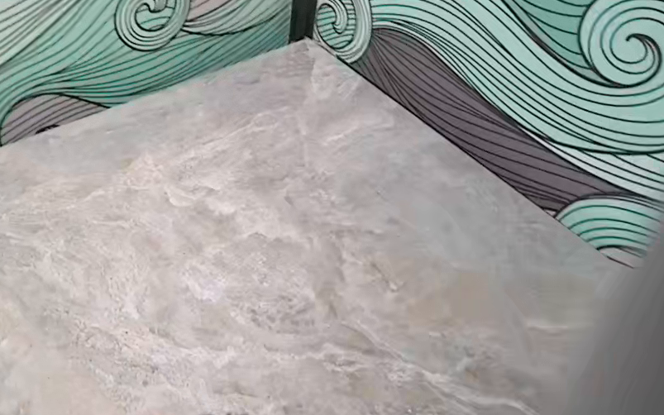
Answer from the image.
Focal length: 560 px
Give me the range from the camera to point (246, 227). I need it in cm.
Roughly 59.5 centimetres
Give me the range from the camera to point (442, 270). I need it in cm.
Roughly 60.4 centimetres
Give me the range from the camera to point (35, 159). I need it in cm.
Roughly 60.8 centimetres
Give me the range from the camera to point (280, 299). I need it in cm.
Roughly 54.5 centimetres
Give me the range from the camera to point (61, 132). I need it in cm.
Roughly 64.5 centimetres
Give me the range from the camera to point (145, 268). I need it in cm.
Roughly 53.9 centimetres
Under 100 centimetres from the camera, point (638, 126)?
Yes
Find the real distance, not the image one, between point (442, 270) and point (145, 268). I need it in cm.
Roughly 29.5 centimetres
